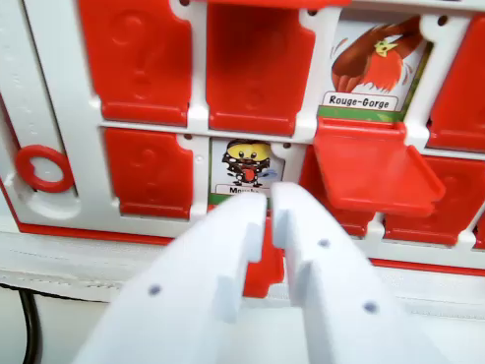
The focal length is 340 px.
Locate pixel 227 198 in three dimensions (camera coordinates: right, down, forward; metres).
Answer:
(-0.006, 0.006, 0.129)

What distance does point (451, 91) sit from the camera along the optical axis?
3.64 inches

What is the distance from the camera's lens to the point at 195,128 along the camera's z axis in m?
0.102

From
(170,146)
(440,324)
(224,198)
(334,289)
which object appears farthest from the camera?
(440,324)

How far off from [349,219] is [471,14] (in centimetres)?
7.0

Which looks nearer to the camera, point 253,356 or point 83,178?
point 83,178

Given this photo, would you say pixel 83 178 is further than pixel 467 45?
Yes

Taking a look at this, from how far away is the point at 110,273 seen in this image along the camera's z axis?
0.144m

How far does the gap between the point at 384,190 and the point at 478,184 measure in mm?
50

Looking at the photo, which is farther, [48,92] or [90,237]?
[90,237]

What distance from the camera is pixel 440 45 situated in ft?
0.284

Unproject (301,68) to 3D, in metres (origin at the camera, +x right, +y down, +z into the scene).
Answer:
(0.016, -0.030, 0.090)

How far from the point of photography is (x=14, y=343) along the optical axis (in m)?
0.150

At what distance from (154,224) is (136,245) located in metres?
0.019

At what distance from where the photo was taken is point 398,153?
0.313ft

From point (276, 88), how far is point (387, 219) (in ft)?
0.210

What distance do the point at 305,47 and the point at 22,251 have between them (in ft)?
0.454

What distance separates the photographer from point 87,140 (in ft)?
0.349

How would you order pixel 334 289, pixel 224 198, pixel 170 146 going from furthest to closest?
pixel 224 198
pixel 170 146
pixel 334 289

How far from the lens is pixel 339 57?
0.094m

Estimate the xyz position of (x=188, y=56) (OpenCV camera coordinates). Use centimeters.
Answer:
(-1.5, -3.4, 8.9)

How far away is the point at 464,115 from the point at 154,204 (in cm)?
10.1

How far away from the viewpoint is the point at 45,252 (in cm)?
14.3
